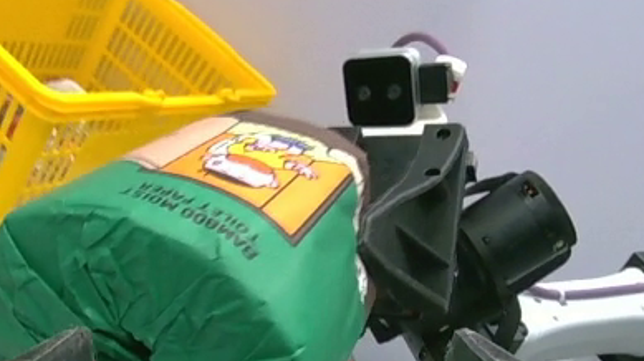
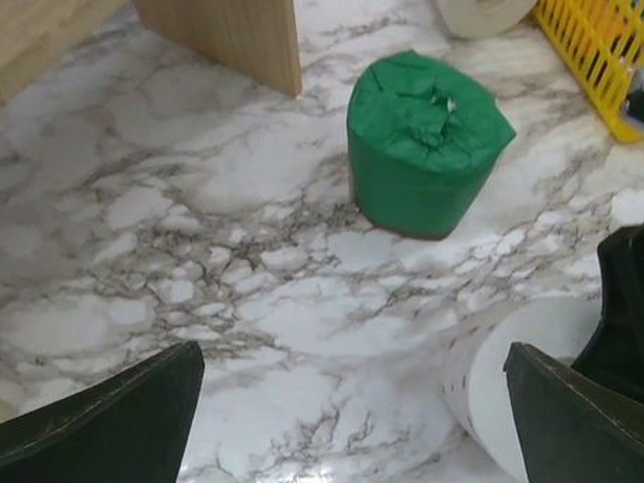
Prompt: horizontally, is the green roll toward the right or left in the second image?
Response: right

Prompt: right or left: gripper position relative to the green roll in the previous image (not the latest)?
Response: right

